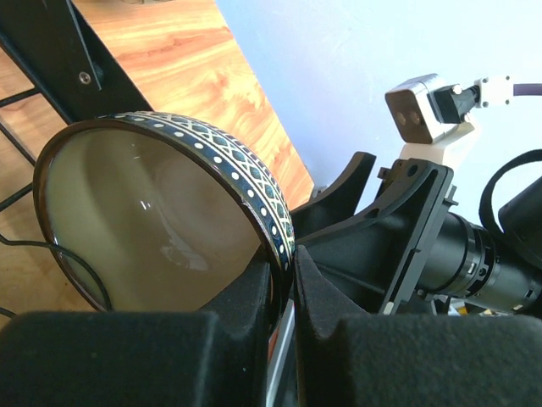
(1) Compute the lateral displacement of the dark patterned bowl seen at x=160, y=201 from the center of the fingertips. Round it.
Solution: Left: 2 inches
